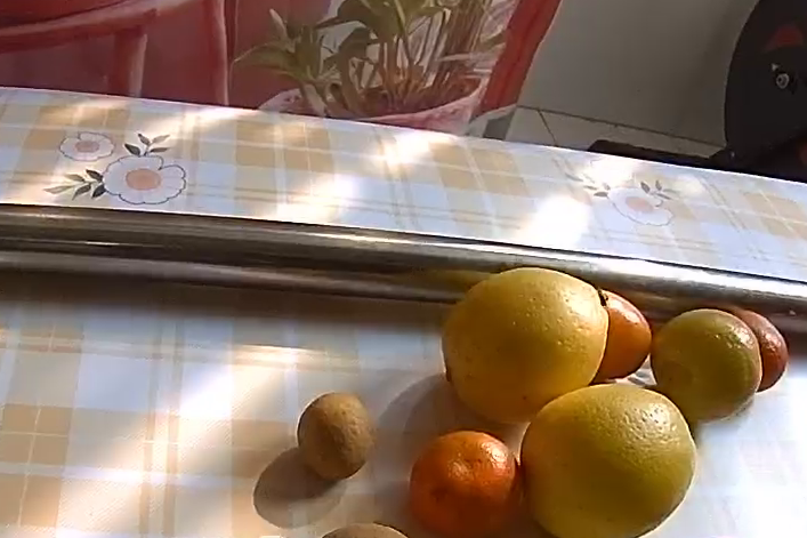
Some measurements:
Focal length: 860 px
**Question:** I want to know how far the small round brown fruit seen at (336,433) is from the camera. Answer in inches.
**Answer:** 11

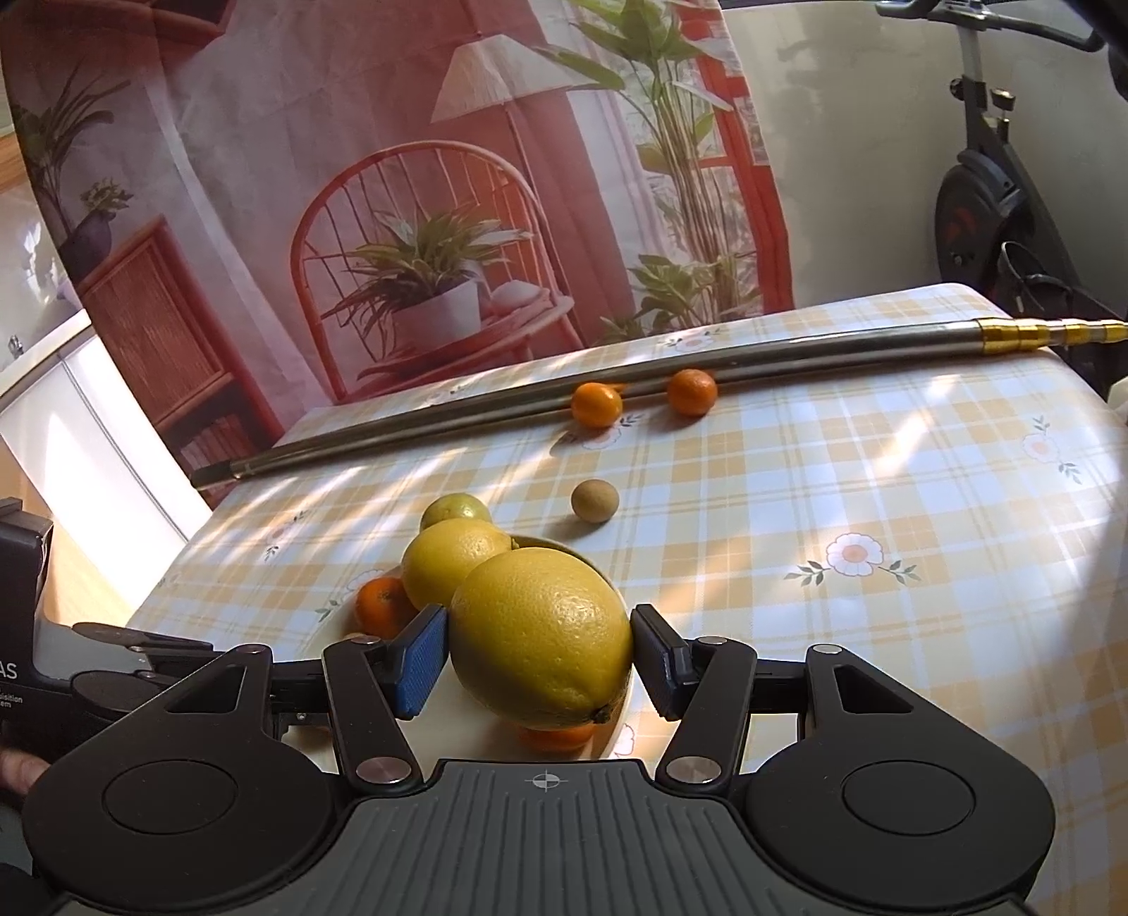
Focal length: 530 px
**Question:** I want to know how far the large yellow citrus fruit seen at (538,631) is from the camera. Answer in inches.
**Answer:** 4

